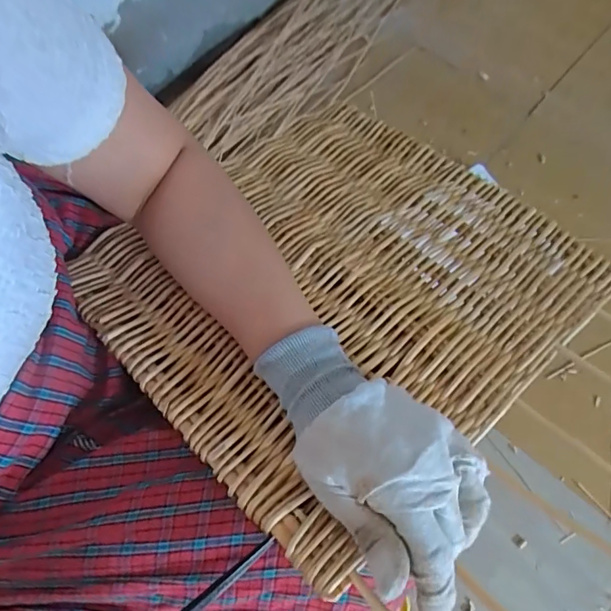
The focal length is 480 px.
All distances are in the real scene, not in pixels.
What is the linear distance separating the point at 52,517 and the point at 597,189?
0.983 metres

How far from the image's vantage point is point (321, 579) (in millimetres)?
275

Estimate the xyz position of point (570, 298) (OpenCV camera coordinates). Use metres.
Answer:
(0.219, -0.005, 0.384)

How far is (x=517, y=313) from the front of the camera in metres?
0.376

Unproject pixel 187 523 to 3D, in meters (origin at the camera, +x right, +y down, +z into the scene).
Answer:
(-0.079, 0.149, 0.320)

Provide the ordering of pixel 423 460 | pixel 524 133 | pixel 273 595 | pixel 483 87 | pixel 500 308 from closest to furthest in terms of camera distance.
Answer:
pixel 423 460 < pixel 273 595 < pixel 500 308 < pixel 524 133 < pixel 483 87

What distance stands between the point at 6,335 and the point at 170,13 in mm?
808

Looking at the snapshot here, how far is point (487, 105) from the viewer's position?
1.050 metres

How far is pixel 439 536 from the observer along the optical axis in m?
0.247

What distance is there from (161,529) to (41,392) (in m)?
0.132

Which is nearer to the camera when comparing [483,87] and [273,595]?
[273,595]

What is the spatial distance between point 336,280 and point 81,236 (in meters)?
0.240

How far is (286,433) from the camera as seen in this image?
338mm

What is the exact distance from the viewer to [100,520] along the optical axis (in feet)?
1.073

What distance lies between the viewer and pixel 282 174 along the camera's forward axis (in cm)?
47.5

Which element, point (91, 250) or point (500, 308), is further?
point (91, 250)

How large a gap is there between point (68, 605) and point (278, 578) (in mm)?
156

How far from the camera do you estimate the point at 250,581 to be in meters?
0.308

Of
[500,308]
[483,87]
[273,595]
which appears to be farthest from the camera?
[483,87]

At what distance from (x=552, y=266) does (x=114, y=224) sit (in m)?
0.395

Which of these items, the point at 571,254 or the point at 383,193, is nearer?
the point at 571,254

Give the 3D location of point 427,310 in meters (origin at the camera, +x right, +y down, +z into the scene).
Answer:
(0.099, 0.005, 0.380)

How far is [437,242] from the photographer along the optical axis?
42.0 centimetres
